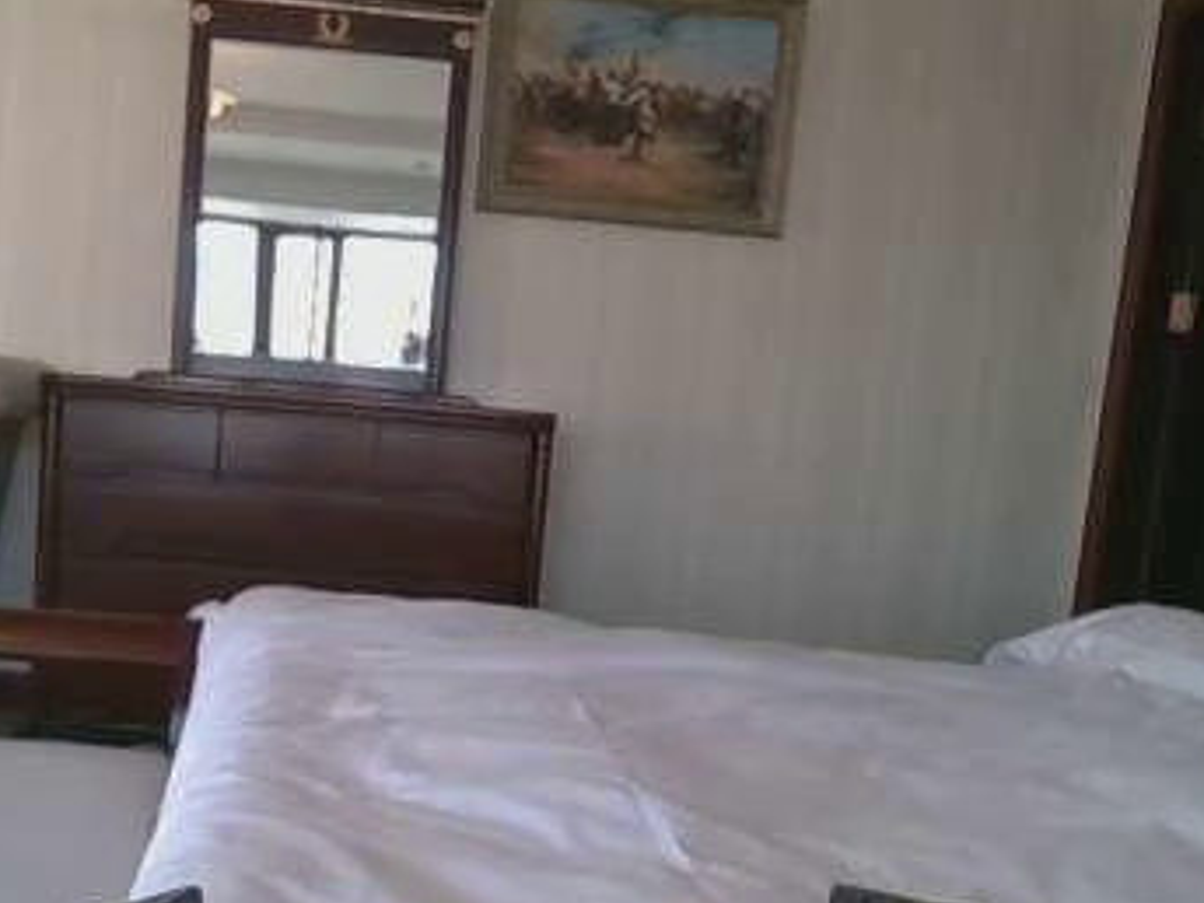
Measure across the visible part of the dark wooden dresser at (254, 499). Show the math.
True size ≈ 112.8 cm
Endpoints: (42, 491), (543, 511)
Size in the image = √((543 - 42)² + (511 - 491)²) = 501 px
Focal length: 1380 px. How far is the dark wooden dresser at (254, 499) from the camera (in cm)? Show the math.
Depth = focal length · true size / size in the image = 1380 · 112.8 / 501 = 310.7 cm
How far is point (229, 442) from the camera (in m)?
3.099
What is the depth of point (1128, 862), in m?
0.867
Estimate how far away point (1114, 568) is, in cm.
367.3
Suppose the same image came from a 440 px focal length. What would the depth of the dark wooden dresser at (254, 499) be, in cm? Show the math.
Depth = focal length · true size / size in the image = 440 · 112.8 / 501 = 99.1 cm
